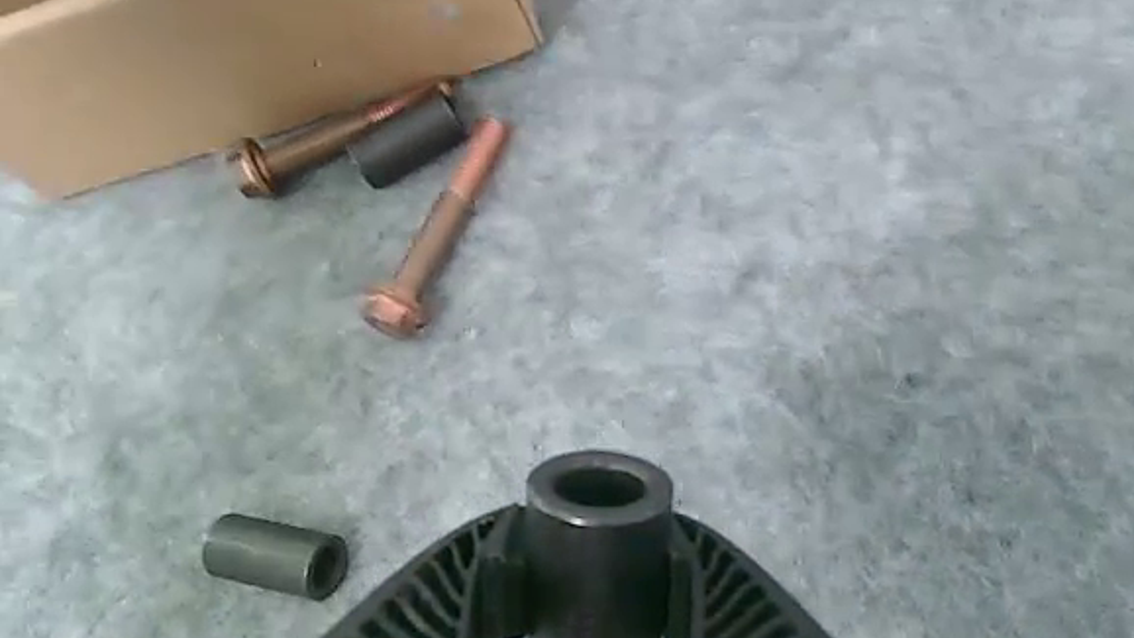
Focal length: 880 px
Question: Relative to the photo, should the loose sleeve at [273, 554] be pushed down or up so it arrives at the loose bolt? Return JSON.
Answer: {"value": "up"}

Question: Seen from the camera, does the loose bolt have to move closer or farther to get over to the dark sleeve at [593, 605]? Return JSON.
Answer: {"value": "closer"}

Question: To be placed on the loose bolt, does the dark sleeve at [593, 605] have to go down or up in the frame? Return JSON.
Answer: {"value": "up"}

